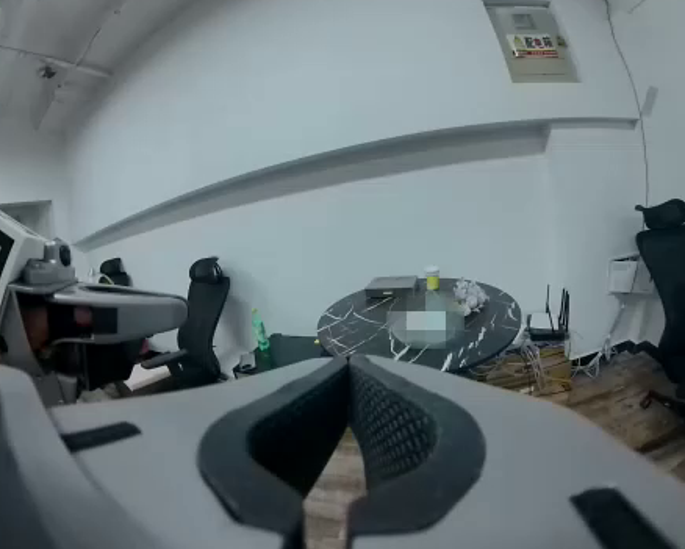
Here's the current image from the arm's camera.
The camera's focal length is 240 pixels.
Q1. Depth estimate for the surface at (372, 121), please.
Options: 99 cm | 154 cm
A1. 99 cm

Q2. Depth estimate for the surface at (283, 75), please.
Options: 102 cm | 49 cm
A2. 102 cm

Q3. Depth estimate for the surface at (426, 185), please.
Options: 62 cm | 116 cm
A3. 116 cm

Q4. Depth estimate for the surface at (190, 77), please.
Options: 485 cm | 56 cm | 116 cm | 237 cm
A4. 116 cm

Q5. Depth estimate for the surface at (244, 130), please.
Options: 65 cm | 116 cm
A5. 116 cm

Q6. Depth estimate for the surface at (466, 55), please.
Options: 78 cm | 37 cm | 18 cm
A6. 78 cm

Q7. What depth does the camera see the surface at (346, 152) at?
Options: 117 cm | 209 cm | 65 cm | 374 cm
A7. 117 cm

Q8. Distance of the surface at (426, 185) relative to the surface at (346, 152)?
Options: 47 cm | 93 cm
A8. 47 cm

